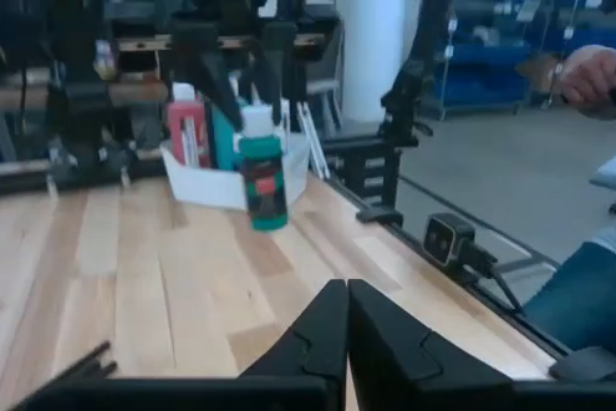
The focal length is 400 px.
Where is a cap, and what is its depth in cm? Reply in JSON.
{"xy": [256, 113], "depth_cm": 31.8}
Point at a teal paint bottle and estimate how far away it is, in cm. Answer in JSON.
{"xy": [259, 143], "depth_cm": 32.6}
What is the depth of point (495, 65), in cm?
504.3
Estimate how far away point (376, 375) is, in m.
0.077
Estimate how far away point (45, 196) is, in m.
0.625
